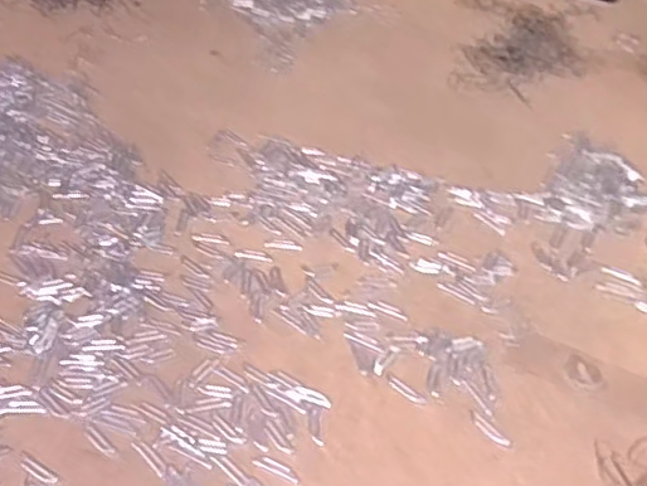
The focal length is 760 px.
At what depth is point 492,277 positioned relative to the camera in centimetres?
75.2

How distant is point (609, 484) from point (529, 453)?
6.0 cm

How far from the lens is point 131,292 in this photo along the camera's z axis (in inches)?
25.84

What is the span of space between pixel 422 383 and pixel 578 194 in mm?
327

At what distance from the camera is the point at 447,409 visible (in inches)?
24.95

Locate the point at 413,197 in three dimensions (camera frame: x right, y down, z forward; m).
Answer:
(0.088, -0.047, 0.818)

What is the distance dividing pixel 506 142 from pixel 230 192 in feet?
1.086

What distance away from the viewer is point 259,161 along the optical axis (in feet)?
2.683

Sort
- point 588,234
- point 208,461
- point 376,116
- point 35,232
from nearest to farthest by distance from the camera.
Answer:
point 208,461
point 35,232
point 588,234
point 376,116

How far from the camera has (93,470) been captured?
533mm

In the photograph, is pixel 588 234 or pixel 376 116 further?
pixel 376 116

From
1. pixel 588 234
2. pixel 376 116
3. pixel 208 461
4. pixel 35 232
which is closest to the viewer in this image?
pixel 208 461

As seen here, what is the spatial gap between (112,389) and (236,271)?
0.171m

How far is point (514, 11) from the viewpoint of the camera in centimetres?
113.6

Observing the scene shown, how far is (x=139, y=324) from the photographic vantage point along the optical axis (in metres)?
0.635

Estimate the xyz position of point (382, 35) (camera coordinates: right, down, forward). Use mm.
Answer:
(71, -275, 1046)

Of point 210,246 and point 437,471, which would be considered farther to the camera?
point 210,246

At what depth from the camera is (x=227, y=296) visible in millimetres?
677

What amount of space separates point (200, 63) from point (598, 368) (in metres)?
0.578

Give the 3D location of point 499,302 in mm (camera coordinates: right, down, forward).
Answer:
(155, 56, 729)

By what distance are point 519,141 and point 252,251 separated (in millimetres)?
365

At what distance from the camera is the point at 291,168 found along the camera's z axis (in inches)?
32.20
